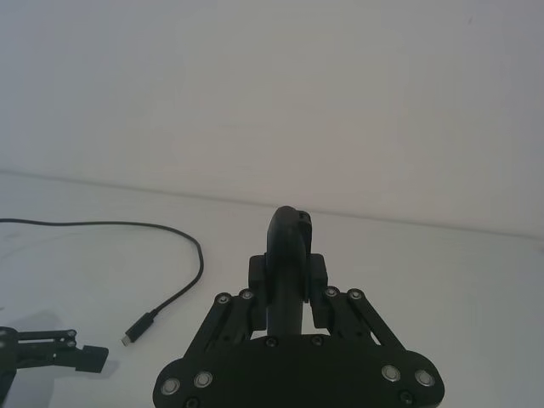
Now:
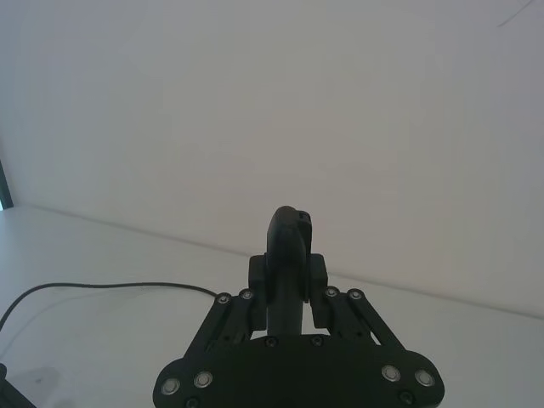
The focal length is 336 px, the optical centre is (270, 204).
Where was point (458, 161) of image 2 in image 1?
[392, 92]
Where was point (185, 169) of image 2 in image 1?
[137, 113]
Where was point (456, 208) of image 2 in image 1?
[391, 136]
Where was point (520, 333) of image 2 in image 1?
[441, 240]
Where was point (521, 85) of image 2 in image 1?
[443, 18]
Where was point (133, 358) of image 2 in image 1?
[99, 281]
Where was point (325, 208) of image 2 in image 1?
[276, 144]
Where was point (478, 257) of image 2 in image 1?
[410, 181]
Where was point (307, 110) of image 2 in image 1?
[255, 46]
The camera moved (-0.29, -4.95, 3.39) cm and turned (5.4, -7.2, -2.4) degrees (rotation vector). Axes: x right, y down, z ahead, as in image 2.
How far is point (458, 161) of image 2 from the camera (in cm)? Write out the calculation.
In image 1: (392, 92)
Lens distortion: small
Corrected for the turn = (392, 92) rotated by (-5.4, 7.2, 2.4) degrees = (442, 127)
Parallax in y = 127 - 161 = -34 px
Pixels from centre = 127 - 204 = -77 px
Depth = (focal length * move down - pixels from centre * move ahead) / parallax = (336 * (-4.95) - (-77) * 3.39) / (-34) = (-1663.2 - (-261.03)) / (-34) = -1402.17 / (-34) = 41.2 cm
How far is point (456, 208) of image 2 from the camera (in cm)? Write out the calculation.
In image 1: (391, 136)
Lens distortion: small
Corrected for the turn = (391, 136) rotated by (-5.4, 7.2, 2.4) degrees = (441, 172)
Parallax in y = 172 - 208 = -36 px
Pixels from centre = 172 - 204 = -32 px
Depth = (focal length * move down - pixels from centre * move ahead) / parallax = (336 * (-4.95) - (-32) * 3.39) / (-36) = (-1663.2 - (-108.48)) / (-36) = -1554.72 / (-36) = 43.2 cm
